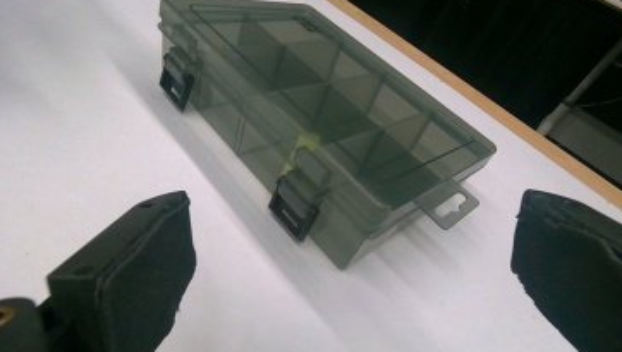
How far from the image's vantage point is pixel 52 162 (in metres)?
0.186

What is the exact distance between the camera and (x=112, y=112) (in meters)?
0.224

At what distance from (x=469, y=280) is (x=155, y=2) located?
345mm

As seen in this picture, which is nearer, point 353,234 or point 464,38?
point 353,234

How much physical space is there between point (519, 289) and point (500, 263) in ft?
0.060

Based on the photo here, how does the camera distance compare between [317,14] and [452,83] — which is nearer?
[317,14]

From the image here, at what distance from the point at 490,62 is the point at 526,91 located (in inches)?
9.21

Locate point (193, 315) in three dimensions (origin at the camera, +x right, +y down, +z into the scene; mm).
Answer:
(-48, 57, 153)

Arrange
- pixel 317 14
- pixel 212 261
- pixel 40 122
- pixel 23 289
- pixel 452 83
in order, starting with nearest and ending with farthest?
pixel 23 289 → pixel 212 261 → pixel 40 122 → pixel 317 14 → pixel 452 83

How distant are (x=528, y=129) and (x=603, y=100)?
4.710ft

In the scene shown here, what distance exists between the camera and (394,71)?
281 millimetres

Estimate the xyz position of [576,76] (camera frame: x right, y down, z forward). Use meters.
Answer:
(1.239, -0.465, 1.708)

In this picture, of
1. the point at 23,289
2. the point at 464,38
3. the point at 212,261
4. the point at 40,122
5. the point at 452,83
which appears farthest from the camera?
the point at 464,38

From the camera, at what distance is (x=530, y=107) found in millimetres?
1880

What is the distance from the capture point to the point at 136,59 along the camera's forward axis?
27.1 cm

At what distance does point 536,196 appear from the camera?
0.285 feet

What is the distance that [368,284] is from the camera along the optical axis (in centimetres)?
19.0

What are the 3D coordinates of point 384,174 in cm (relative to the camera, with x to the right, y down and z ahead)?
(3.4, -0.1, 17.3)

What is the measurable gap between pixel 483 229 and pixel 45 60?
306 mm

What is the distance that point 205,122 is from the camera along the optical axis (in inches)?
9.57

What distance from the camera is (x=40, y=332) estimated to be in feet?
0.176

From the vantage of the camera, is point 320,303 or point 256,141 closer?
point 320,303
